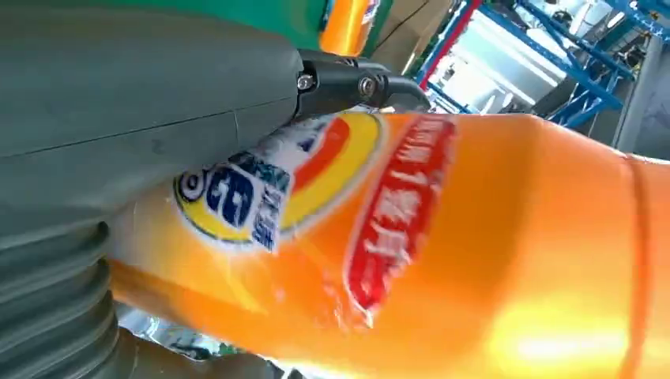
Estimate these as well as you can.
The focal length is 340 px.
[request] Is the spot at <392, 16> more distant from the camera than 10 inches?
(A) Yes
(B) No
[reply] A
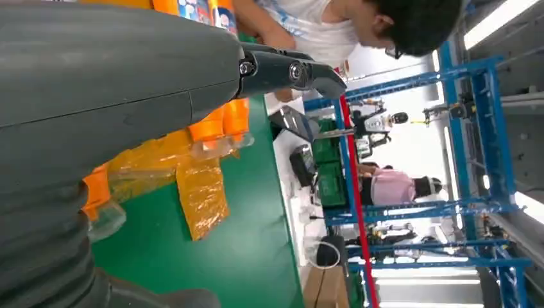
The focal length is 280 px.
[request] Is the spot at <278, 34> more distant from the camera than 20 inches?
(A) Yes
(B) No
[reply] A
